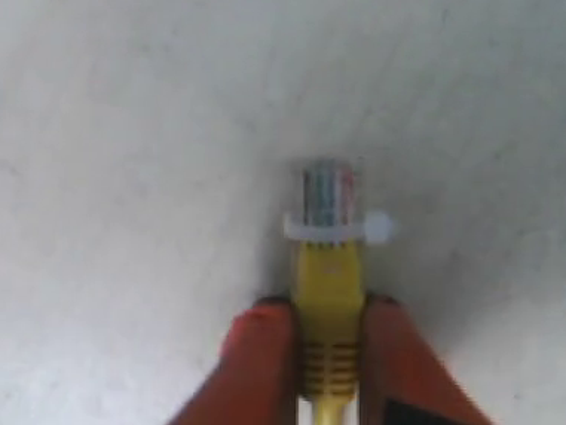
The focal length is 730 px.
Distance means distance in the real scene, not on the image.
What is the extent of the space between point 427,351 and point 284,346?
19mm

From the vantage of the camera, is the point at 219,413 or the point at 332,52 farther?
the point at 332,52

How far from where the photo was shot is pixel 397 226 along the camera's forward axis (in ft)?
0.398

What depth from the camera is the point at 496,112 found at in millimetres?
117

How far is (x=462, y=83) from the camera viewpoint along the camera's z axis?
0.382 ft

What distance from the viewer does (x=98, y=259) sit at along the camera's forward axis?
0.125 m

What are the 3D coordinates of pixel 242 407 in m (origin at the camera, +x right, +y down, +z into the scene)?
(-0.004, 0.022, 0.085)

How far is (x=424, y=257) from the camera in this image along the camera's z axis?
122 millimetres

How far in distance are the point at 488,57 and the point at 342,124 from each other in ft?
0.085

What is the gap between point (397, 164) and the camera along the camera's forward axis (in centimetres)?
11.9

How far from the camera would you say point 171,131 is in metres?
0.120

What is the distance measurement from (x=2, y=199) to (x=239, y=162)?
0.039 m

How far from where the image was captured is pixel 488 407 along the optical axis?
4.97 inches

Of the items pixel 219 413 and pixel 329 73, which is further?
pixel 329 73

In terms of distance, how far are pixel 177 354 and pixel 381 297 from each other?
0.036m

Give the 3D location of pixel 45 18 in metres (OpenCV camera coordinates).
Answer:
(-0.038, -0.031, 0.118)

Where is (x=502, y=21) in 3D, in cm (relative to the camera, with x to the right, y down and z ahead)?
(3.5, -3.1, 11.4)

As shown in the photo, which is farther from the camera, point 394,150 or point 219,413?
point 394,150

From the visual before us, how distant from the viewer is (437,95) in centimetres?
11.7
